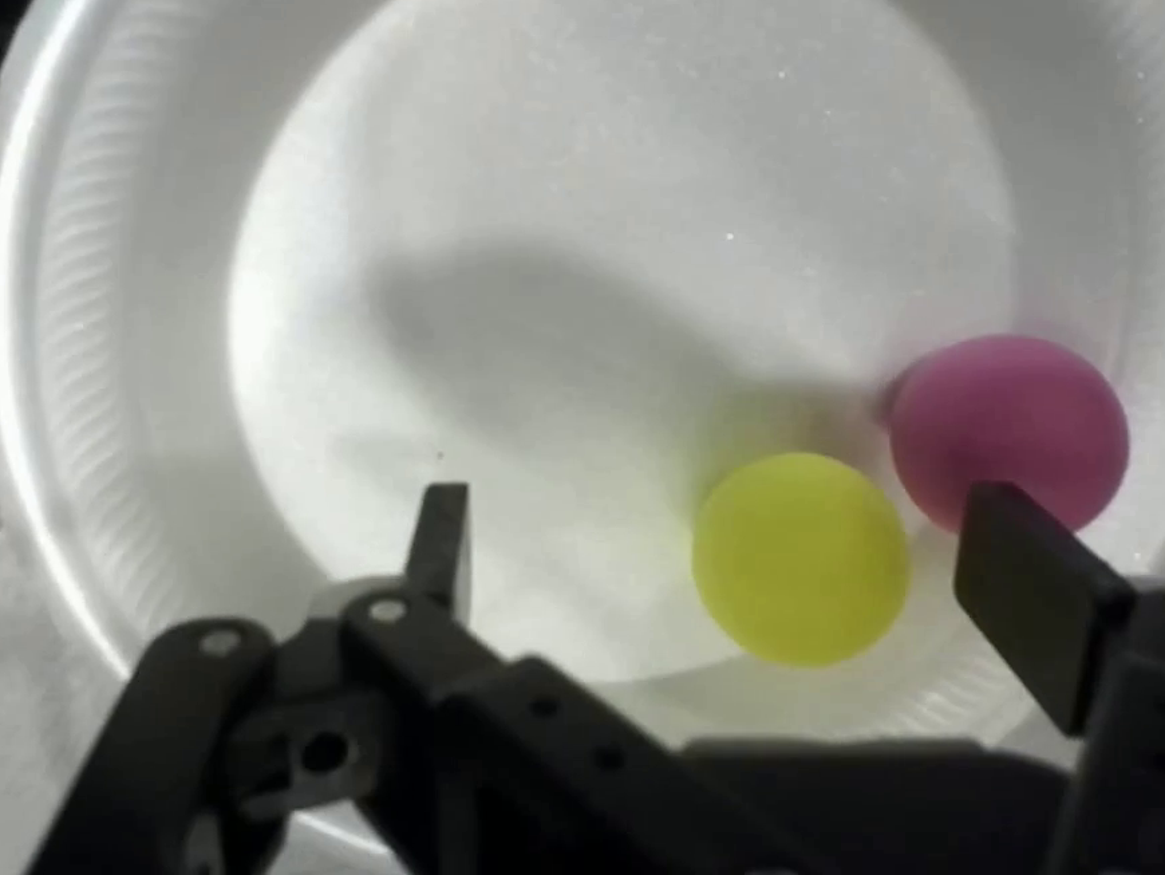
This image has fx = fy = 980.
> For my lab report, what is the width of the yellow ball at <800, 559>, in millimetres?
40 millimetres.
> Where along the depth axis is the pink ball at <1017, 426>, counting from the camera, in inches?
7.0 inches.
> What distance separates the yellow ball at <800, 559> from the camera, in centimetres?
18.1 centimetres.
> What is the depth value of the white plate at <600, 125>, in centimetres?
17.7 centimetres.
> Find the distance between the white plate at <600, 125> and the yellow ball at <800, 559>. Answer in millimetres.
87 millimetres.
